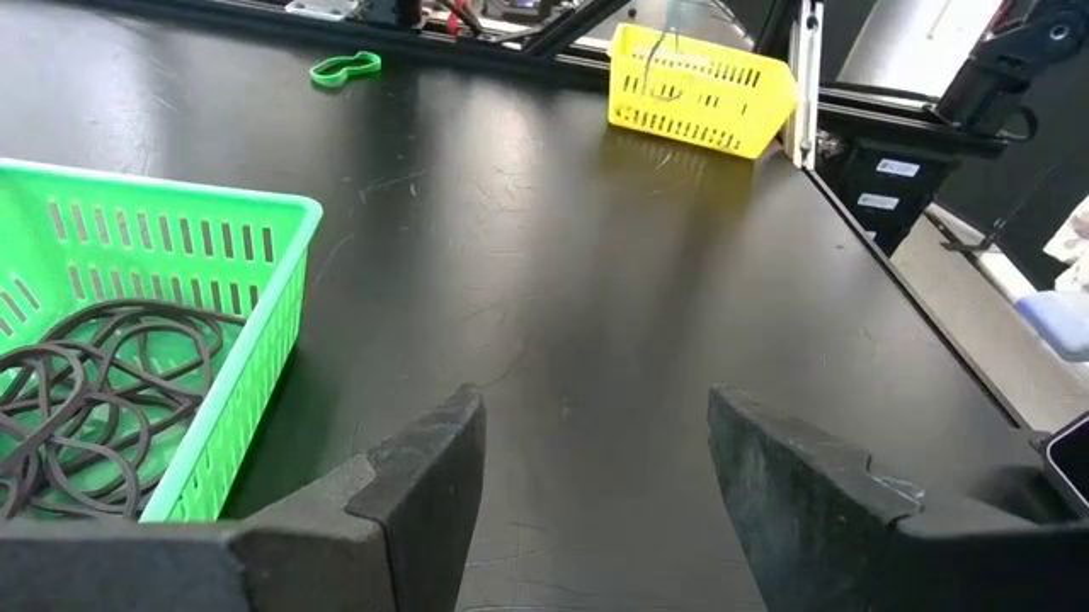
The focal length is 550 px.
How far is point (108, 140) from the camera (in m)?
0.30
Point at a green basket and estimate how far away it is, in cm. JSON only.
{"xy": [111, 237], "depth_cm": 19.8}
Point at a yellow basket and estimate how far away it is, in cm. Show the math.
Pixel: (705, 94)
Endpoints: (611, 70), (788, 115)
Size in the image = sqrt((788 - 611)**2 + (115 - 70)**2) = 183 px
True size ~ 14.1 cm
Depth = focal length * true size / size in the image = 550 * 14.1 / 183 = 42.4 cm
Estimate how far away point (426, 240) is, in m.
0.28
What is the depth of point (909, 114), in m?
0.58
